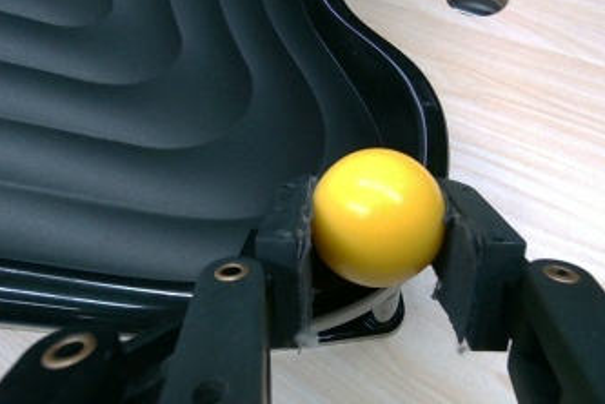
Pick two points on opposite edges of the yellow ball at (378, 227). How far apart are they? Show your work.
Physical size ≈ 3.2 cm
Edges: (378, 150), (378, 286)
Size in pixels = 286 - 150 = 136 px
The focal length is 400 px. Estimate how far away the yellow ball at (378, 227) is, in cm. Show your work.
Depth = focal length · physical size / size in pixels = 400 · 3.2 / 136 = 9.4 cm
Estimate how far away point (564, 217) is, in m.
0.23
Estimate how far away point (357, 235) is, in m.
0.09
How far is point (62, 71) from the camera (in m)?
0.15
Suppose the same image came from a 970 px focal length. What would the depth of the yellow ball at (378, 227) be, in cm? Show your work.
Depth = focal length · physical size / size in pixels = 970 · 3.2 / 136 = 22.8 cm
